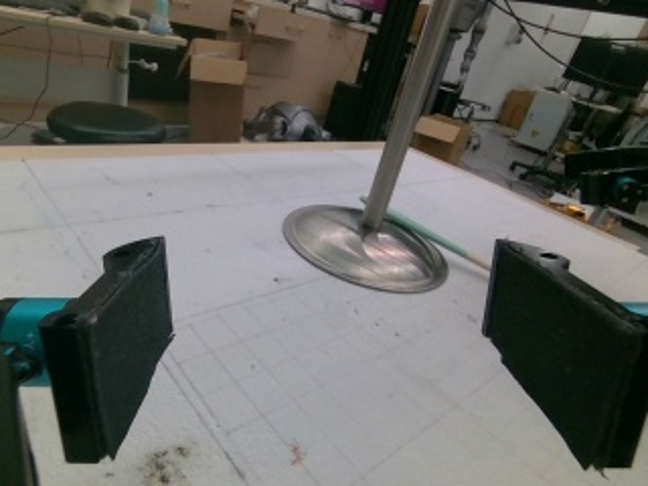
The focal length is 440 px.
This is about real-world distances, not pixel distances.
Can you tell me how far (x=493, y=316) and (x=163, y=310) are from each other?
74 mm

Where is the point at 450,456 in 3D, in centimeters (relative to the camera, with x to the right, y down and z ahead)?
(6.0, 10.3, 21.6)

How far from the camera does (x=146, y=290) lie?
8.1 centimetres

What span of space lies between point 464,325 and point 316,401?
0.478 ft

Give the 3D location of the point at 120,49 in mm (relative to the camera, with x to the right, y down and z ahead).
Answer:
(-893, -850, 1848)

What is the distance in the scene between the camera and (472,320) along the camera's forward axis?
0.33 m

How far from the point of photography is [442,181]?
2.153 ft

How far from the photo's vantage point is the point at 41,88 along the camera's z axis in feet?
5.74

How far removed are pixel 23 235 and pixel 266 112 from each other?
2.60 meters

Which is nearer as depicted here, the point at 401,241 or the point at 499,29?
the point at 401,241

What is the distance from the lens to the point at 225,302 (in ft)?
0.90

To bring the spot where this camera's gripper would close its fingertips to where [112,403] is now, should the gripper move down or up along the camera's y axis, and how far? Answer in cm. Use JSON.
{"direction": "down", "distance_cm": 1.8}

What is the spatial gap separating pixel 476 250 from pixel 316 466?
320mm

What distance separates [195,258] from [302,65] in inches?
121.69

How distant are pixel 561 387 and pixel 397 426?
157 mm

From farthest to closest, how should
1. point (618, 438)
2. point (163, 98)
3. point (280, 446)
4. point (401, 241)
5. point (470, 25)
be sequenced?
point (470, 25), point (163, 98), point (401, 241), point (280, 446), point (618, 438)

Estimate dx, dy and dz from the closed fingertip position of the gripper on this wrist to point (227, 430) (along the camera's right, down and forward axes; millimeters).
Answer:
(-43, 77, 80)

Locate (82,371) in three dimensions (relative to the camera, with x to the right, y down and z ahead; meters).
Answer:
(-0.036, 0.019, 0.062)

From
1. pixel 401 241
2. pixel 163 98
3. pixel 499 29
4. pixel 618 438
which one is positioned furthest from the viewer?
pixel 499 29

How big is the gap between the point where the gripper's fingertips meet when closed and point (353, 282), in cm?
22.3

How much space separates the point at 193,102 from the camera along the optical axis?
7.331ft

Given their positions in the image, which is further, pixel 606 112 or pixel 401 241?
pixel 606 112

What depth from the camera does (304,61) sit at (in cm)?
312.3

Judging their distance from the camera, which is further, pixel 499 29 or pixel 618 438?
pixel 499 29

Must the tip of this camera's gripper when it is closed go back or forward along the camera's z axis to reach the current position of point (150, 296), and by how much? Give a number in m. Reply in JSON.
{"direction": "back", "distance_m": 0.030}

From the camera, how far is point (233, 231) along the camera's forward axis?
360 mm

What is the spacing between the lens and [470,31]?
11.712ft
